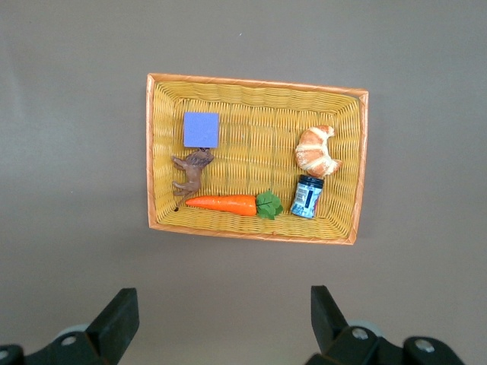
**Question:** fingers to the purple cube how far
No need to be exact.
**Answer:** 393 millimeters.

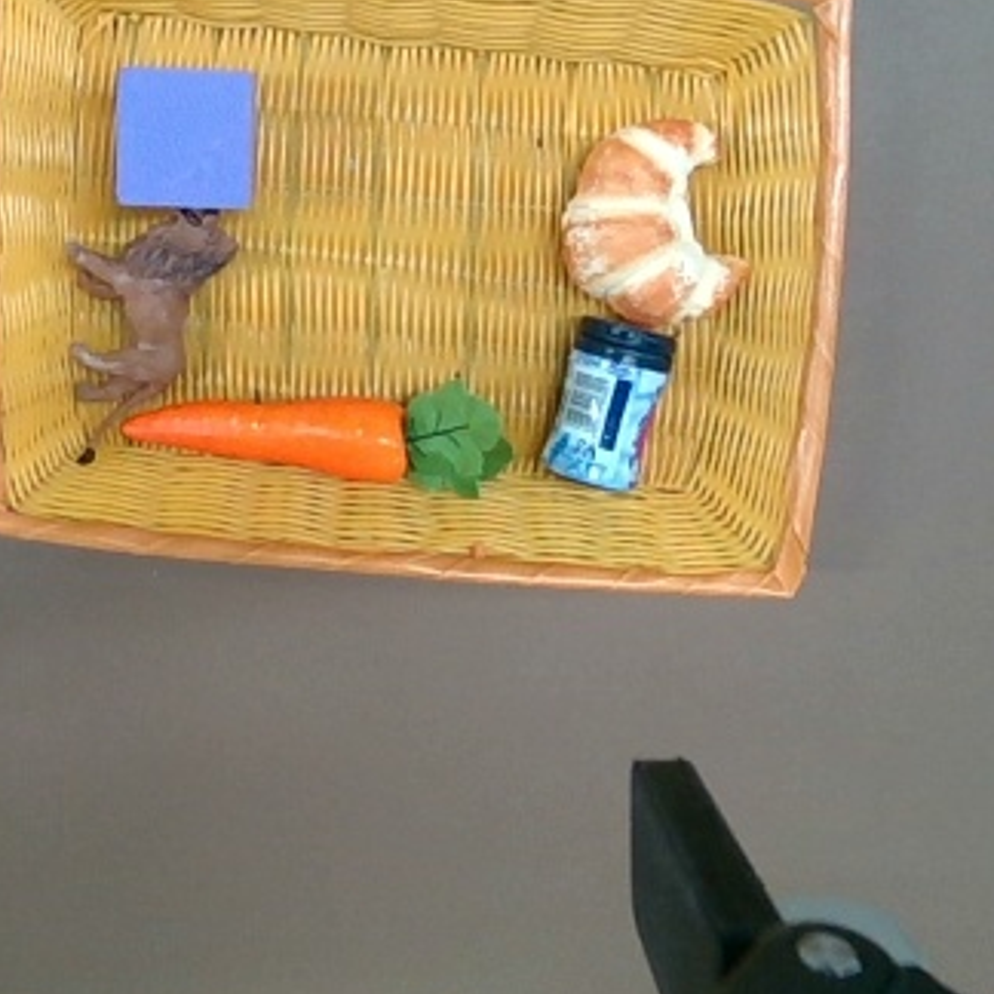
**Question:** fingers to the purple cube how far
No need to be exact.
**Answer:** 398 millimeters.

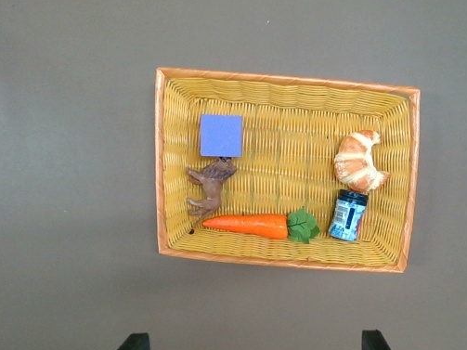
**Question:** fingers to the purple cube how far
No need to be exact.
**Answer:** 408 millimeters.

